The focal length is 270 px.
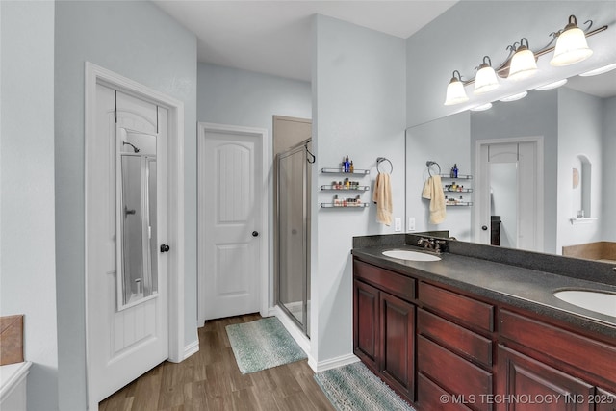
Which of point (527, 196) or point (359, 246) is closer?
point (527, 196)

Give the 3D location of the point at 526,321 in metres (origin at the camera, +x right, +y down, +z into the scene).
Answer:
(0.87, 0.46, 1.09)

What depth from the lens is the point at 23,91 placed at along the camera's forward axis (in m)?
1.12

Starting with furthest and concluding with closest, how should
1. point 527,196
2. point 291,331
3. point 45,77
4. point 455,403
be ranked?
point 291,331 > point 527,196 > point 455,403 > point 45,77

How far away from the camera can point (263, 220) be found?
10.2ft

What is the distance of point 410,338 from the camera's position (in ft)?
5.48

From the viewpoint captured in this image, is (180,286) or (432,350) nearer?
(432,350)

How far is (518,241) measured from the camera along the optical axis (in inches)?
65.7

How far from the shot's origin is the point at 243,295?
316 centimetres

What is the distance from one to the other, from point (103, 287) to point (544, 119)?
2.89m

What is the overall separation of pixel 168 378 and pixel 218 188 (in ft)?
5.78

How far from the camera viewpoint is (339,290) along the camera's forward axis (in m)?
2.21

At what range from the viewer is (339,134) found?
2180 mm

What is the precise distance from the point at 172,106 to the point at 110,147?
0.59m

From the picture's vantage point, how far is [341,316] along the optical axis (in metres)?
2.22

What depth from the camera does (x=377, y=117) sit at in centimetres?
234

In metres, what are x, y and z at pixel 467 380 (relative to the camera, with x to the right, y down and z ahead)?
(0.77, 0.85, 1.33)

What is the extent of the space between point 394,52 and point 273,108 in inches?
54.8

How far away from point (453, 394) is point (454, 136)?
168cm

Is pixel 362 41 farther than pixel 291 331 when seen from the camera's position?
No

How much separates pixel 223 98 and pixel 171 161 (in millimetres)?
1092

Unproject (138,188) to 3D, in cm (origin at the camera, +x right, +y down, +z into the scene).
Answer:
(-125, -13, 202)

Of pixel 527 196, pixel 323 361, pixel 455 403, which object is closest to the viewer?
pixel 455 403
